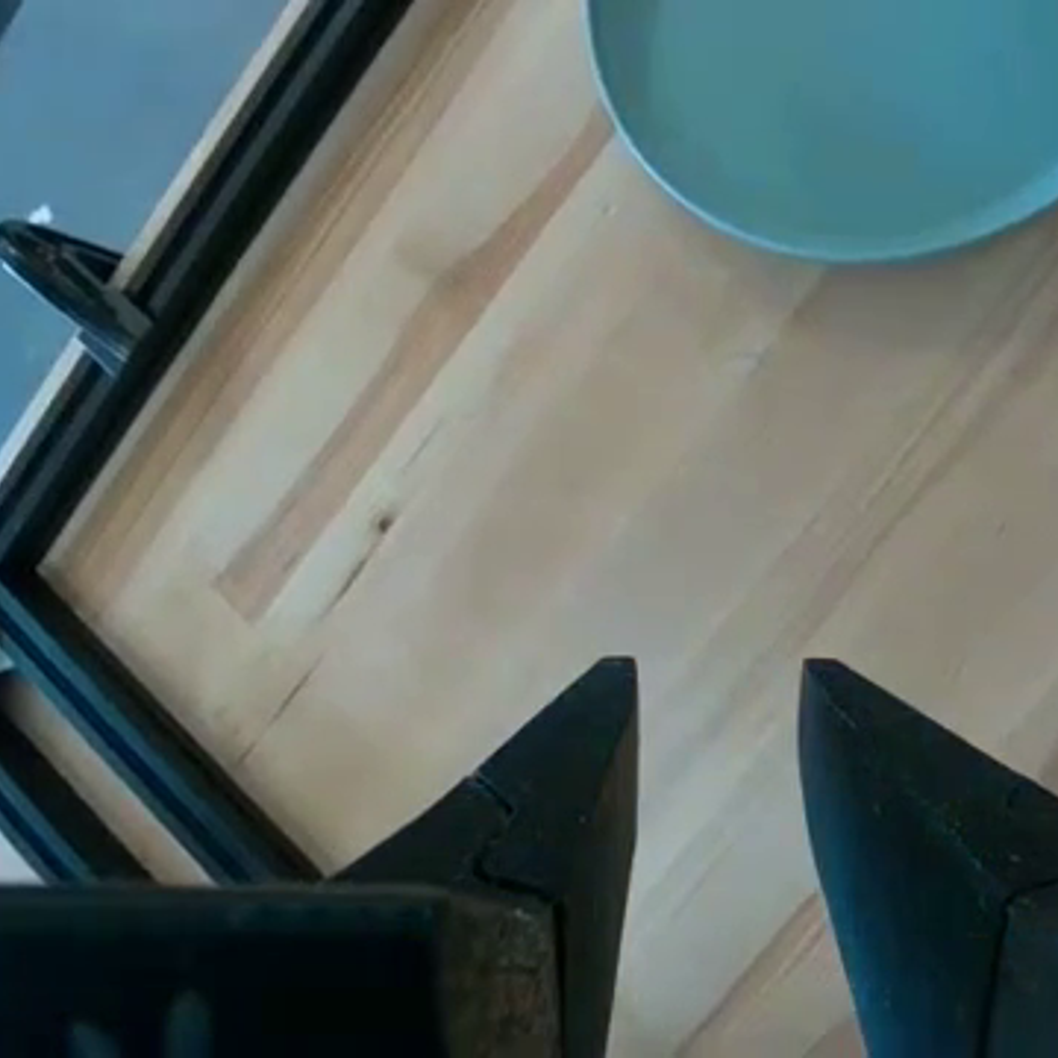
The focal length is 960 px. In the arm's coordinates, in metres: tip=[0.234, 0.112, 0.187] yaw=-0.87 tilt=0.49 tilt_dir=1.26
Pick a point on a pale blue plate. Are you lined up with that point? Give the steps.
Pale blue plate: at (862, 130)
Where the gripper would land: (853, 633)
Offset right in the image ≈ 0.007 m
Offset up in the image ≈ 0.160 m
Image right, in the arm's axes = (cos(yaw), sin(yaw)) = (cos(-0.87), sin(-0.87)) = (0.645, -0.764)
Image up, in the arm's axes = (-sin(yaw), cos(yaw)) = (0.764, 0.645)
Move = offset right * image right + offset up * image up = 0.007 * (0.645, -0.764) + 0.160 * (0.764, 0.645) = (0.127, 0.098) m
Target = tip + move = (0.234, 0.112) + (0.127, 0.098) = (0.361, 0.210) m
Length of the move = sqrt(0.127^2 + 0.098^2) = 0.160 m
Lined up (within 0.02 m)? 0.160 >= 0.02, so no
